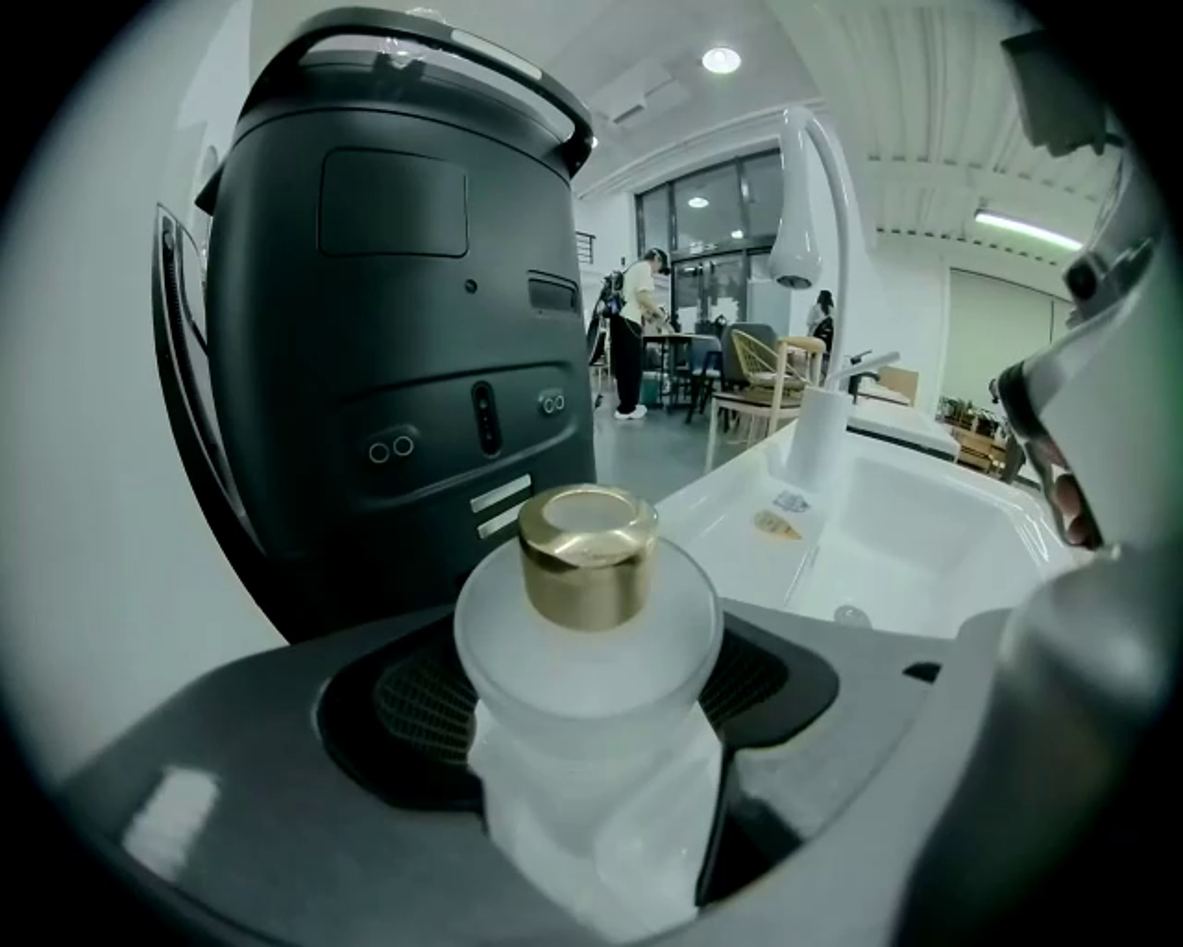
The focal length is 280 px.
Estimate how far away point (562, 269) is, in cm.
36.8
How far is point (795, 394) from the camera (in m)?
1.196
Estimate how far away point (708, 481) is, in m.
0.241
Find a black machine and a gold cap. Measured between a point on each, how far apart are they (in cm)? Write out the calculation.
Black machine: pixel (396, 317), depth ~ 21.8 cm
Gold cap: pixel (585, 537), depth ~ 6.8 cm
Gap in the image plane ~ 24.6 cm
Depth gap = 21.8 - 6.8 = 15.0 cm
Total distance = sqrt(gap in the image plane**2 + depth gap**2) = sqrt(24.6**2 + 15.0**2) = 28.8 cm
